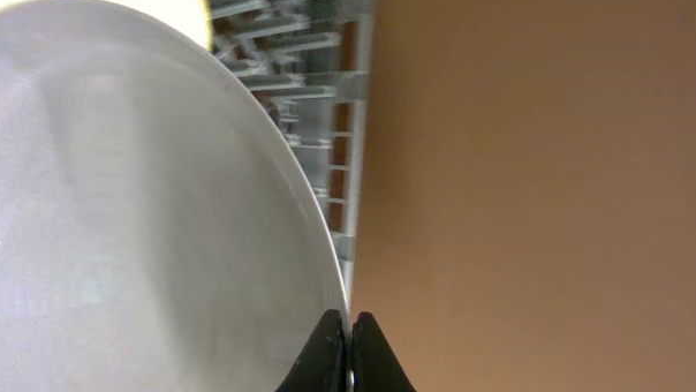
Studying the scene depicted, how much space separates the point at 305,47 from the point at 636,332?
0.45 meters

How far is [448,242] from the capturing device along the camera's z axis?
472mm

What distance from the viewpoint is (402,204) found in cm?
49.4

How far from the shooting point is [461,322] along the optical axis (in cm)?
47.7

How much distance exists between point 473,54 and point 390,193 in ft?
0.65

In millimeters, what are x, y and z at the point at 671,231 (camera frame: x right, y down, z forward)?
(314, 34, 365)

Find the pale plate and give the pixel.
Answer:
(113, 240)

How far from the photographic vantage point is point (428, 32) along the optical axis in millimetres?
472

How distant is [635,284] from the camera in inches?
14.91

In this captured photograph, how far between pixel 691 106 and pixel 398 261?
0.35 meters

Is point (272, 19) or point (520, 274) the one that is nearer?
point (272, 19)

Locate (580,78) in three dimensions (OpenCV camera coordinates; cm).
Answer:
(24.9, -12.5, 40.0)

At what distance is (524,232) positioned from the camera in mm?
425

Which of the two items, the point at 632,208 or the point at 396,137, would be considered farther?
the point at 396,137

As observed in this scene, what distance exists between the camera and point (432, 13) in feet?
1.55

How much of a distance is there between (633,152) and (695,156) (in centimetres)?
4.7

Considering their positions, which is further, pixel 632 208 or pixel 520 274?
pixel 520 274

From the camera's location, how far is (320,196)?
0.45 m
